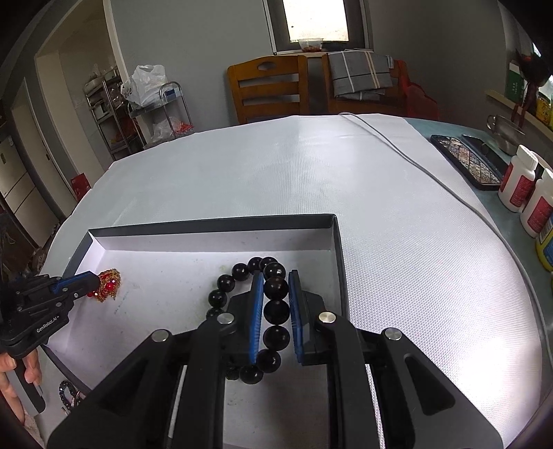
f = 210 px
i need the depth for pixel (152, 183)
around 327 mm
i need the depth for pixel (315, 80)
around 845 mm
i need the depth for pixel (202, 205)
around 253 mm
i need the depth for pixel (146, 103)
around 795 mm
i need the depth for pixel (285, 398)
around 102 mm
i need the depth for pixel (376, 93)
around 773 mm
